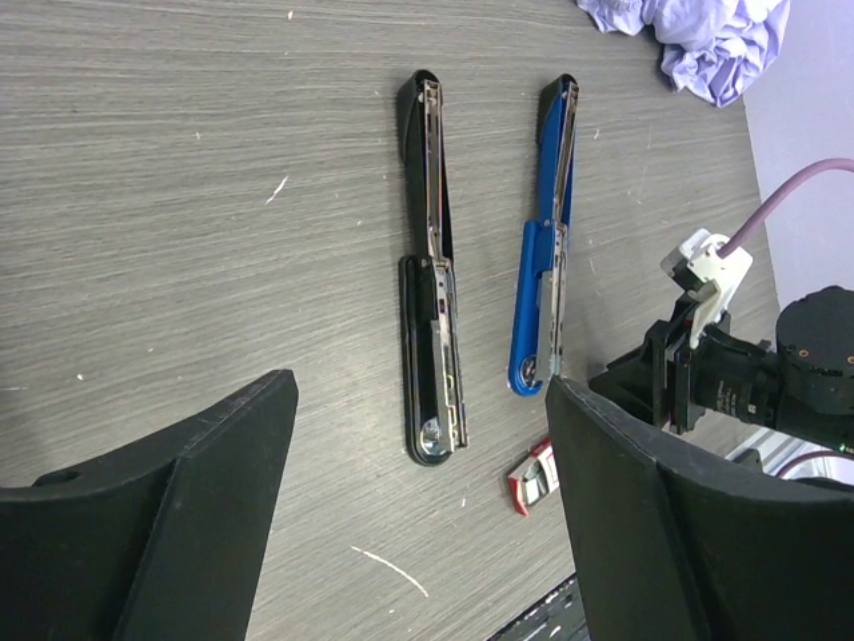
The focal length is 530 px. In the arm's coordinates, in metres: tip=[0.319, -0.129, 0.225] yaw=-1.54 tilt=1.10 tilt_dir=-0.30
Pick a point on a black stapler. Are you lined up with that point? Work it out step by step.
Black stapler: at (434, 307)
Spot straight below the gripper: (239, 383)
Gap right in the image: about 0.124 m
Gap up in the image: about 0.054 m
Image right, in the arm's axes = (cos(yaw), sin(yaw)) = (cos(-1.54), sin(-1.54)) = (0.031, -1.000)
Image up, in the arm's axes = (-sin(yaw), cos(yaw)) = (1.000, 0.031)
Move = gap right * image right + gap up * image up = 0.124 * (0.031, -1.000) + 0.054 * (1.000, 0.031) = (0.058, -0.122) m
Goal = tip + move = (0.319, -0.129) + (0.058, -0.122) = (0.377, -0.251) m
Distance to move = sqrt(0.058^2 + (-0.122)^2) = 0.135 m
Lined up (within 0.02 m)? 0.135 >= 0.02, so no
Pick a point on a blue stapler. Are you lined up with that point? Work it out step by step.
Blue stapler: at (545, 267)
Spot straight below the gripper: (239, 383)
Gap right in the image: about 0.239 m
Gap up in the image: about 0.100 m
Image right, in the arm's axes = (cos(yaw), sin(yaw)) = (cos(-1.54), sin(-1.54)) = (0.031, -1.000)
Image up, in the arm's axes = (-sin(yaw), cos(yaw)) = (1.000, 0.031)
Move = gap right * image right + gap up * image up = 0.239 * (0.031, -1.000) + 0.100 * (1.000, 0.031) = (0.107, -0.236) m
Goal = tip + move = (0.319, -0.129) + (0.107, -0.236) = (0.426, -0.365) m
Distance to move = sqrt(0.107^2 + (-0.236)^2) = 0.259 m
Lined up (within 0.02 m)? 0.259 >= 0.02, so no
